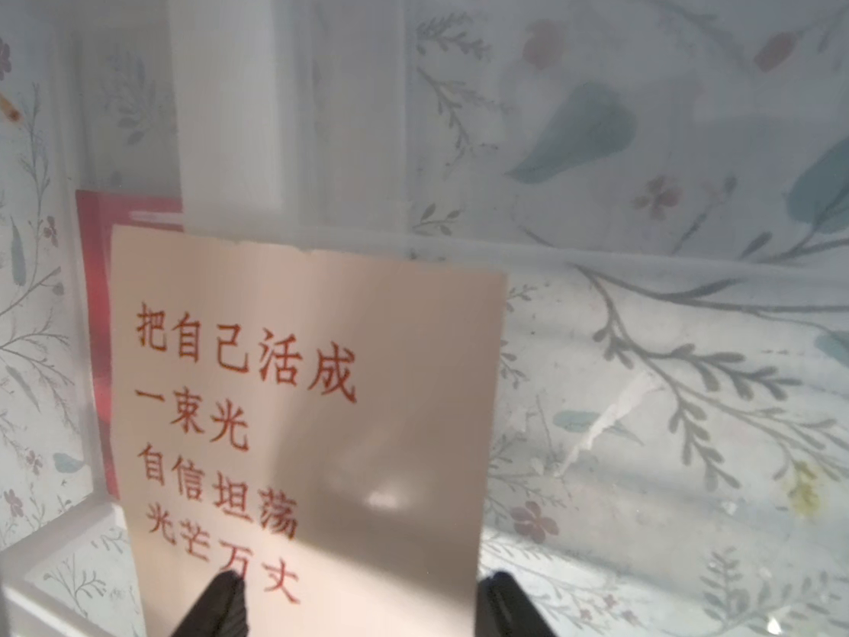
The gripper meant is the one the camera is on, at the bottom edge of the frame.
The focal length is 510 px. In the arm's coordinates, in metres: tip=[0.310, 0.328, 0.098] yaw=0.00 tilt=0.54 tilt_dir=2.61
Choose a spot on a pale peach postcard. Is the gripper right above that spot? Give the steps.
Pale peach postcard: pixel (307, 463)
Spot straight below the gripper: (384, 584)
Offset right in the image ≈ -0.017 m
Offset up in the image ≈ 0.020 m
Image right, in the arm's axes = (cos(yaw), sin(yaw)) = (cos(0.00), sin(0.00)) = (1.000, 0.000)
Image up, in the arm's axes = (-sin(yaw), cos(yaw)) = (0.000, 1.000)
Move = offset right × image right + offset up × image up = -0.017 × (1.000, 0.000) + 0.020 × (0.000, 1.000) = (-0.017, 0.020) m
Goal = tip + move = (0.310, 0.328) + (-0.017, 0.020) = (0.293, 0.348) m
Length of the move = √((-0.017)² + 0.020²) = 0.026 m
Lined up (within 0.02 m)? 0.026 ≥ 0.02, so no
